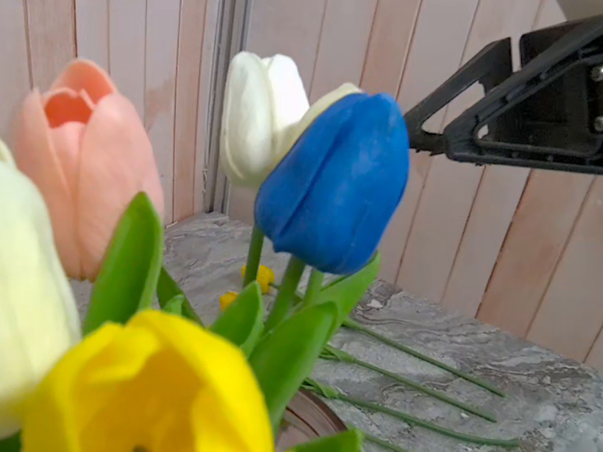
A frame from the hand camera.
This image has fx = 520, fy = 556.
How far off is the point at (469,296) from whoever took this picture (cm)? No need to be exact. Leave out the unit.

77

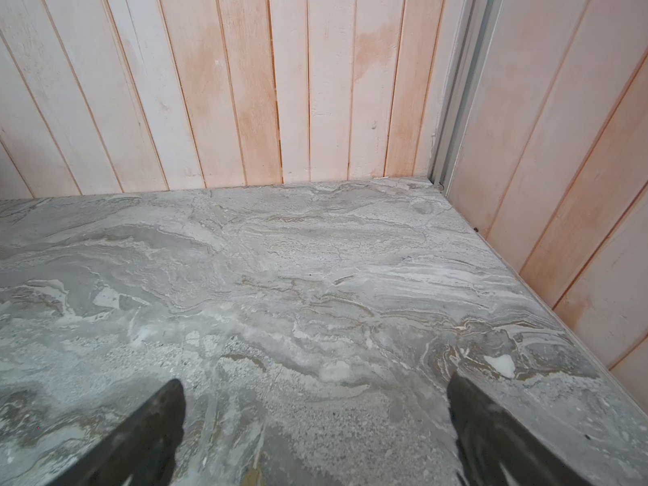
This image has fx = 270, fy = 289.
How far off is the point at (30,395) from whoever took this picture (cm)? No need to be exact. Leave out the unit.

20

